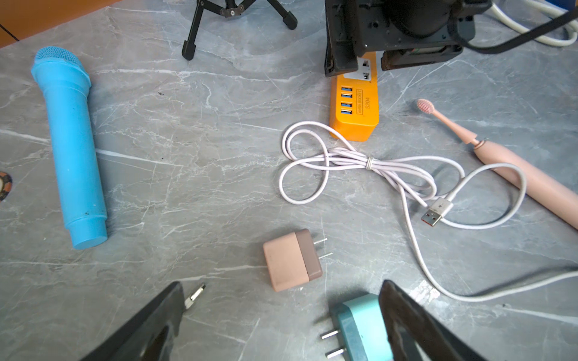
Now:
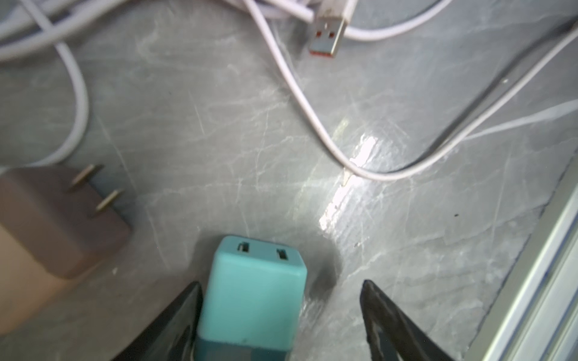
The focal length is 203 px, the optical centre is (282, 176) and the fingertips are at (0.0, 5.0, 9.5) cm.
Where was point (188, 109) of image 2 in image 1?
[358, 228]
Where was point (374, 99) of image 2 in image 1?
[451, 261]
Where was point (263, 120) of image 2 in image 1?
[391, 247]
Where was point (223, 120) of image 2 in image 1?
[372, 239]
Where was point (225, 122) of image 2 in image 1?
[373, 241]
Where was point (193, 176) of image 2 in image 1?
[352, 259]
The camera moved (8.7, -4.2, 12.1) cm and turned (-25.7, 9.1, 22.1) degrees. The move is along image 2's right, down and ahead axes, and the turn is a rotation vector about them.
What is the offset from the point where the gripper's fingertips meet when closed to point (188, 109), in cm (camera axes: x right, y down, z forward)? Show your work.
In image 1: (358, 228)
Lens distortion: small
Without the rotation = (358, 228) rotated by (25.7, -9.1, -22.1) degrees = (320, 112)
Shift in x = 320 - 188 = 132 px
Pixels from centre = 320 - 282 = 38 px
Depth = (focal length * move right - pixels from centre * move ahead) / shift = (203 * 8.7 - 38 * 12.1) / 132 = (1766.1 - 459.8) / 132 = 1306.3 / 132 = 9.9 cm
Right of the camera ≈ -4.6 cm
Down from the camera ≈ -3.1 cm
Offset = (right, down, depth) - fingertips = (-4.6, -3.1, 9.9) - (0.0, 5.0, 9.5) = (-4.6, -8.1, 0.4) cm
Between the fingers? no
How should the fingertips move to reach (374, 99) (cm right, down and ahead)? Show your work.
In image 1: (451, 261)
Lens distortion: small, but non-square pixels can throw off triangulation
Depth by eye ≈ 11.0 cm
Right of the camera ≈ 5.0 cm
Down from the camera ≈ -3.9 cm
Offset = (right, down, depth) - fingertips = (5.0, -3.9, 11.0) - (0.0, 5.0, 9.5) = (5.0, -8.9, 1.5) cm
Between the fingers? no
